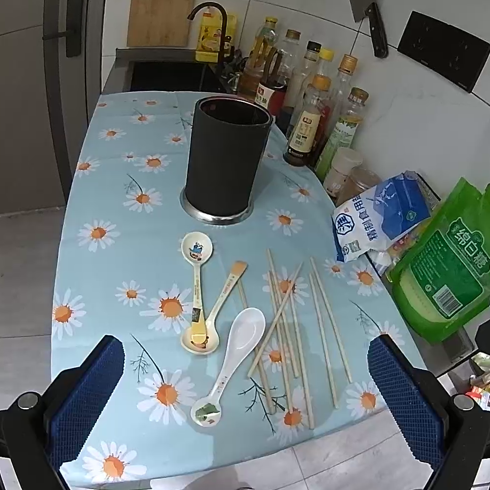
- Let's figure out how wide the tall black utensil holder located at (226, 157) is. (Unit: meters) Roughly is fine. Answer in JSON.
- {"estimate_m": 0.10}
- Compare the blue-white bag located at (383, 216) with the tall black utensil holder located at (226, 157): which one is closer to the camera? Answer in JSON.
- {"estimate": "tall black utensil holder"}
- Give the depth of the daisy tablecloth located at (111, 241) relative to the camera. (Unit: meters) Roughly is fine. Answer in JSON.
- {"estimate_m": 0.39}
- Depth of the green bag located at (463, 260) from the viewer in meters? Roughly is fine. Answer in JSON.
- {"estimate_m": 0.33}
